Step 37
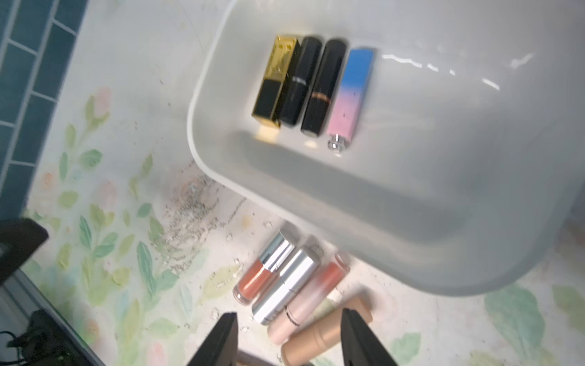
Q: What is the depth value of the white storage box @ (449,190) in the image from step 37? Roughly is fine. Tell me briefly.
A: I'd say 186 mm.
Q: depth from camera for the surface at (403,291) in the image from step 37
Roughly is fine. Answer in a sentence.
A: The surface at (403,291) in the image from step 37 sits about 191 mm away.
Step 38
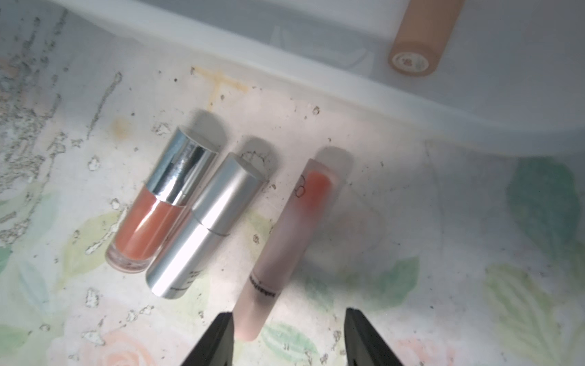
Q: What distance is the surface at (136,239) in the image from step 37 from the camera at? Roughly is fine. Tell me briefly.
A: 287 mm.
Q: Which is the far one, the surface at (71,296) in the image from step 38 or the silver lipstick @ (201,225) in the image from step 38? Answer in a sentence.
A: The surface at (71,296) in the image from step 38 is the more distant one.
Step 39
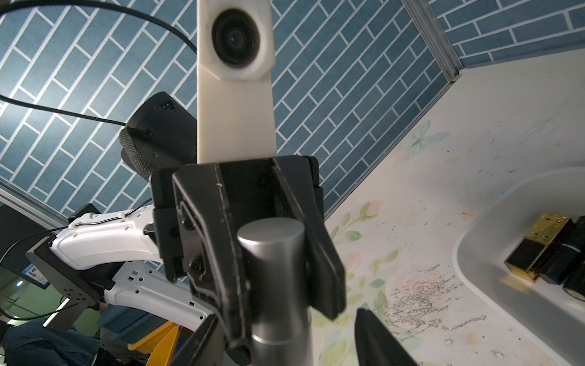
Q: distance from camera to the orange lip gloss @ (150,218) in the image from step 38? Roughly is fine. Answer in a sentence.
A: The camera is 112 mm from the orange lip gloss @ (150,218) in the image from step 38.
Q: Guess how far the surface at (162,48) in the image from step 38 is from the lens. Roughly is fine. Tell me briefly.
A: Roughly 129 mm from the viewpoint.
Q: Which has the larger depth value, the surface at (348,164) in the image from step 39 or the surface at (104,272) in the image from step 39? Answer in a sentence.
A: My answer is the surface at (348,164) in the image from step 39.
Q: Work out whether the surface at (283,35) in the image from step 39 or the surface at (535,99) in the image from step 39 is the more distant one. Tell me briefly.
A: Farther: the surface at (283,35) in the image from step 39
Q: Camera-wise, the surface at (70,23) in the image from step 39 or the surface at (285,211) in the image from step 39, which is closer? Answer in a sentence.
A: That would be the surface at (285,211) in the image from step 39.
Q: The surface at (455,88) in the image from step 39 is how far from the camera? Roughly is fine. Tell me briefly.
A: Around 613 mm.
